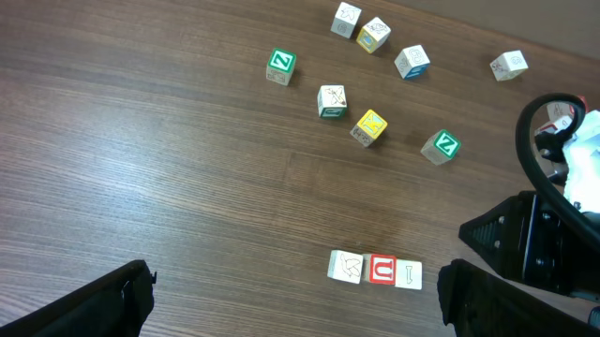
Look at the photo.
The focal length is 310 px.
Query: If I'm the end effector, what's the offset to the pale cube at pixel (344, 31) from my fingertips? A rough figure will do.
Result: right: 63 millimetres; up: 59 millimetres; forward: 403 millimetres
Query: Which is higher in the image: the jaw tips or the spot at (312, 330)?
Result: the jaw tips
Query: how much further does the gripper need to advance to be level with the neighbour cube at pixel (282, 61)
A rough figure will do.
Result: approx. 334 millimetres
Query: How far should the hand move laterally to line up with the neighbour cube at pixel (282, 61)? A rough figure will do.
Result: left: 22 millimetres
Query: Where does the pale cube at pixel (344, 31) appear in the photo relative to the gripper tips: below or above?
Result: above
